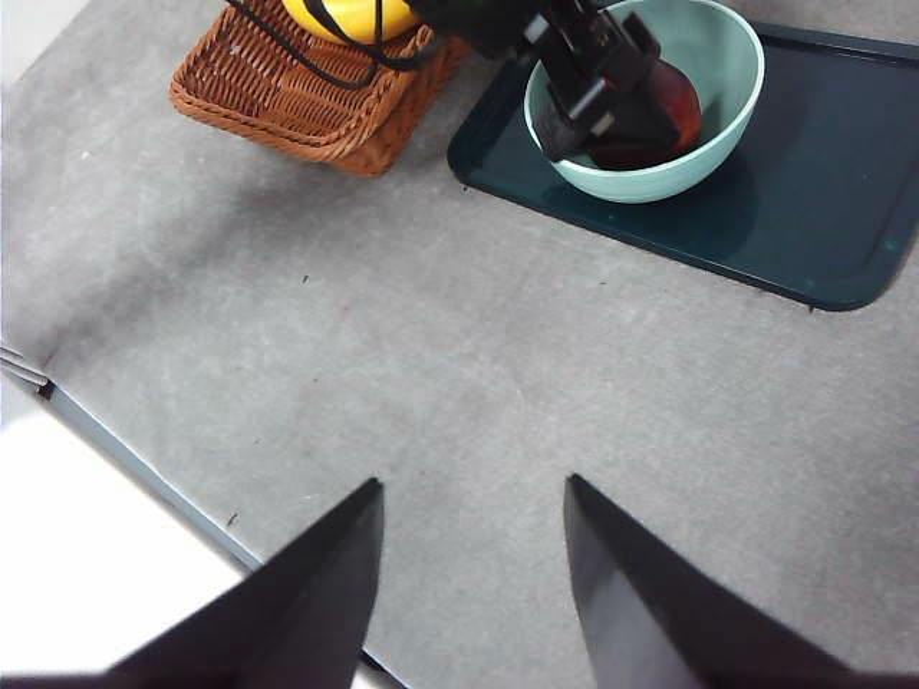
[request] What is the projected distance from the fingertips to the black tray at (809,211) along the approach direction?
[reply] 23.1 centimetres
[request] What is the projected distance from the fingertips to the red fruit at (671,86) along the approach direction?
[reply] 24.9 centimetres
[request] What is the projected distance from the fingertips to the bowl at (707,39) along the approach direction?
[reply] 28.1 centimetres
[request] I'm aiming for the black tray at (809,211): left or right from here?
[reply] right
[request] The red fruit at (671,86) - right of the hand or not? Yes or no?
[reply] yes
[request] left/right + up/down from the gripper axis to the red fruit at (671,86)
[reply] right 10.1 centimetres, then up 7.4 centimetres
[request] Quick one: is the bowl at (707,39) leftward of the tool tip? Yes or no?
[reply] no
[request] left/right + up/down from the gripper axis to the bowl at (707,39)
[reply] right 12.7 centimetres, then up 9.8 centimetres
